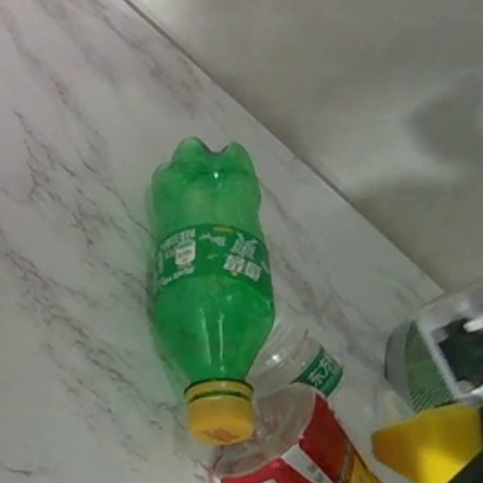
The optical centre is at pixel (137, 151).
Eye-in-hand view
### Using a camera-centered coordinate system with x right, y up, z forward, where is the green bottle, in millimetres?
35, -52, 347

